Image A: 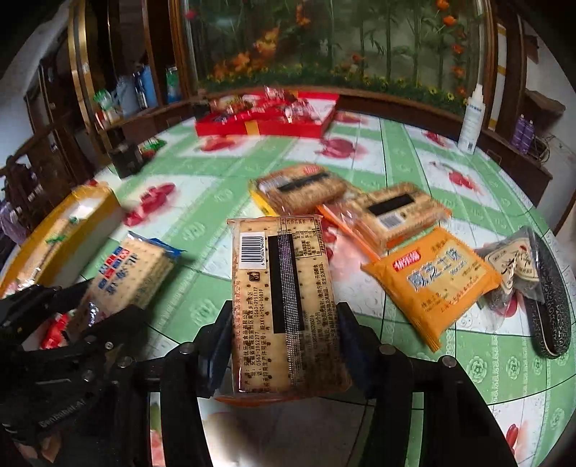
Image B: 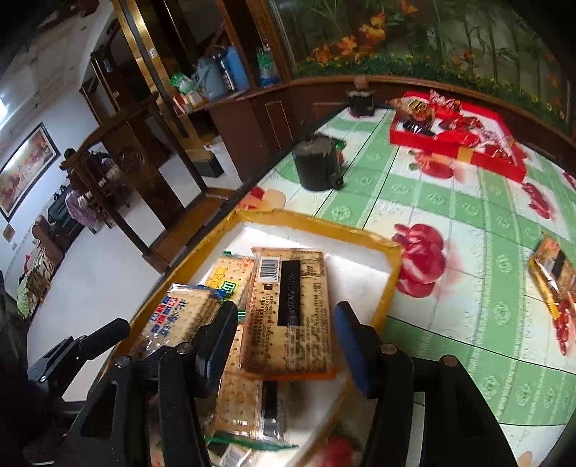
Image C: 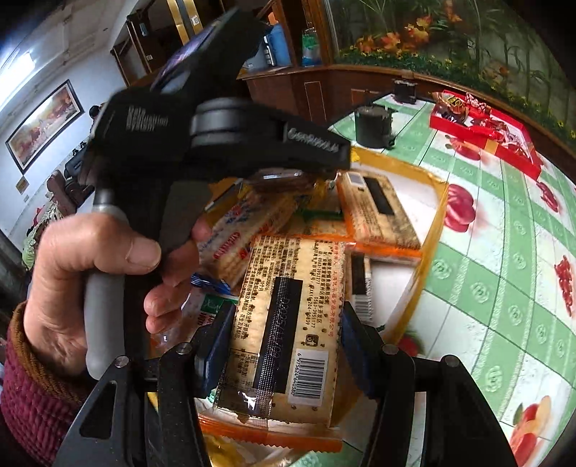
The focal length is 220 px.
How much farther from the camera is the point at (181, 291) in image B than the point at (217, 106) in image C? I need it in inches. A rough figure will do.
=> 5 in
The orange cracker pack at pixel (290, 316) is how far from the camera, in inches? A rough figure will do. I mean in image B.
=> 6 in
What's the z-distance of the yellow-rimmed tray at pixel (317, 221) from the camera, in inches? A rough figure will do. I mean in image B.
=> 7 in
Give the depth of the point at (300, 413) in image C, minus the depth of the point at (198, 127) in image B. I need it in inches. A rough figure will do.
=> -63 in
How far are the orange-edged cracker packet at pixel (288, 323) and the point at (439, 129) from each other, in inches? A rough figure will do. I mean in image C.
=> 18 in
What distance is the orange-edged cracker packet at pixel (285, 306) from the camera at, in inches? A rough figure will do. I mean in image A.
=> 4 in
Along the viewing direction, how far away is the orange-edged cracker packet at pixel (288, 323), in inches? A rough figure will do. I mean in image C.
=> 4 in
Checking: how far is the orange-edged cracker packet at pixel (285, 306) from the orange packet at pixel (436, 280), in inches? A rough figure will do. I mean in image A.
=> 4 in
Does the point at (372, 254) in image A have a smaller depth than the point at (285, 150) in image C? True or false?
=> false
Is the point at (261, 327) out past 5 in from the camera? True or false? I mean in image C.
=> false
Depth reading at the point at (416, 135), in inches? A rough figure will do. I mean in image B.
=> 11 in
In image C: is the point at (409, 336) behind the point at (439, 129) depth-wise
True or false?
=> false
